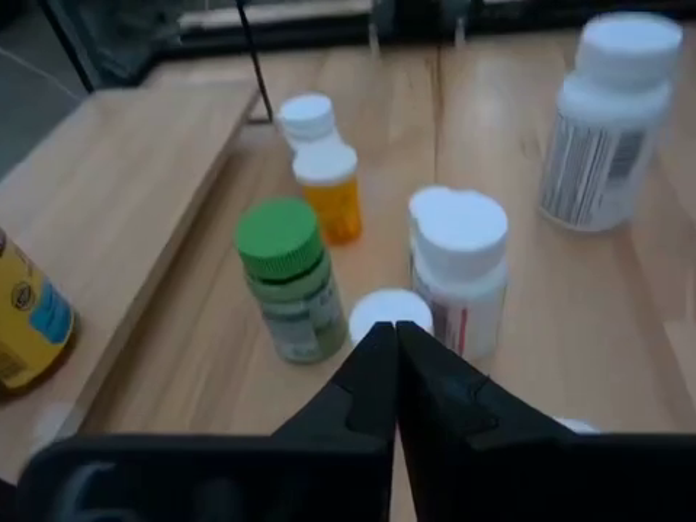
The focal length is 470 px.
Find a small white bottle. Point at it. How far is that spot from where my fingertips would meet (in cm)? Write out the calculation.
Where the fingertips would meet: pixel (401, 348), depth ≈ 11.0 cm
Small white bottle: pixel (613, 96), depth ≈ 26.9 cm
Forward = object depth - fingertip depth = 26.9 - 11.0 = 15.9 cm
Right of the fingertips ≈ 13.8 cm
Down from the fingertips ≈ -11.7 cm
Total distance = sqrt(forward^2 + right^2 + down^2) = sqrt(15.9^2 + 13.8^2 + (-11.7)^2) = 24.1 cm
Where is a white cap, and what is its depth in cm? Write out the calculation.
Location: (391, 304)
Edge pixels: (348, 320), (427, 307)
Span in pixels = sqrt((427 - 348)^2 + (320 - 307)^2) = 80 px
Real span ≈ 3.7 cm
Depth = focal length * real span / span in pixels = 470 * 3.7 / 80 = 21.7 cm
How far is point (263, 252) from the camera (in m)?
0.232
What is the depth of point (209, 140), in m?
0.412
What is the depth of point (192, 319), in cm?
33.5
